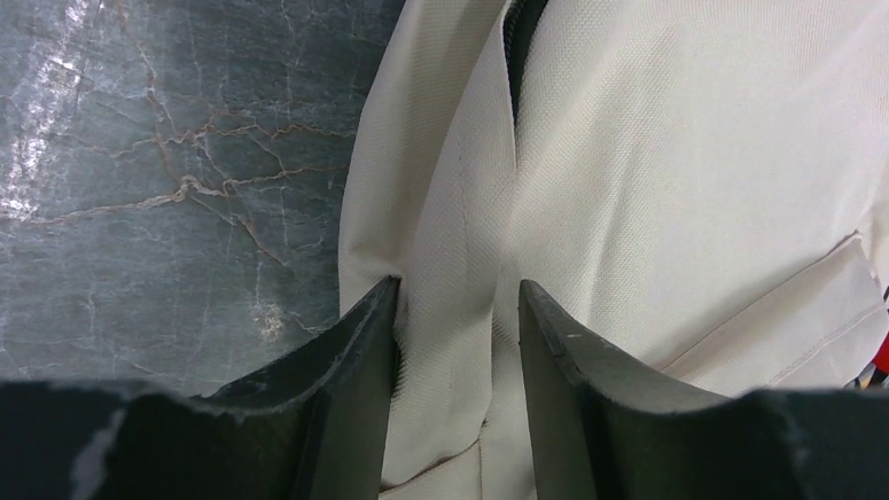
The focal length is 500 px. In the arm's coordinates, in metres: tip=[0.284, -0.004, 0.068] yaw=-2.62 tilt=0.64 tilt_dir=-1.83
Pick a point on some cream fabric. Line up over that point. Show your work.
Cream fabric: pixel (723, 143)
Where the gripper would land: (459, 288)
Offset right in the image ≈ 0.108 m
Offset up in the image ≈ 0.030 m
Image right, in the arm's axes = (cos(yaw), sin(yaw)) = (cos(-2.62), sin(-2.62)) = (-0.867, -0.498)
Image up, in the arm's axes = (-sin(yaw), cos(yaw)) = (0.498, -0.867)
Move = offset right × image right + offset up × image up = 0.108 × (-0.867, -0.498) + 0.030 × (0.498, -0.867) = (-0.079, -0.080) m
New position = tip + move = (0.284, -0.004) + (-0.079, -0.080) = (0.205, -0.084) m
Distance to move = √((-0.079)² + (-0.080)²) = 0.112 m
Already lined up (within 0.02 m)? 0.112 ≥ 0.02, so no
